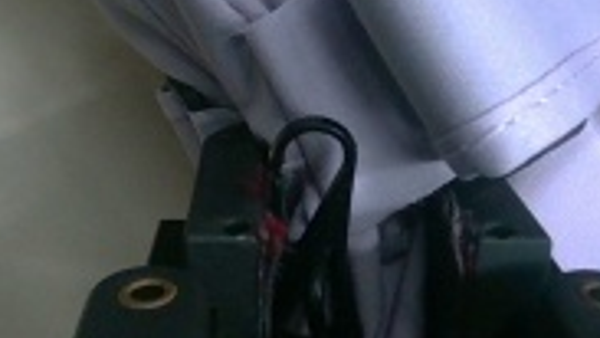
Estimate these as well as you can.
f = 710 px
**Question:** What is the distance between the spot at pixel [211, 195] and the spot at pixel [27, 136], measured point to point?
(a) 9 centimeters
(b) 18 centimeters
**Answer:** (a)

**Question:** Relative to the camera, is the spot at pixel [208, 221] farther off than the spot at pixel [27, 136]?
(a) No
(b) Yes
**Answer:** (a)

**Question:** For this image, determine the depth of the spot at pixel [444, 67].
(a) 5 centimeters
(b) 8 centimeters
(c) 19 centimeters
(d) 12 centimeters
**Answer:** (b)

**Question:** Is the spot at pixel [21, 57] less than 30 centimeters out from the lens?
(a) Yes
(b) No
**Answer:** (a)

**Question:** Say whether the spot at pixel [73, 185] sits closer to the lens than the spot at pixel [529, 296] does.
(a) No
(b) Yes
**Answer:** (a)

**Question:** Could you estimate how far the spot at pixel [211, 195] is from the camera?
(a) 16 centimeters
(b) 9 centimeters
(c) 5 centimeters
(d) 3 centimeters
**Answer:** (b)

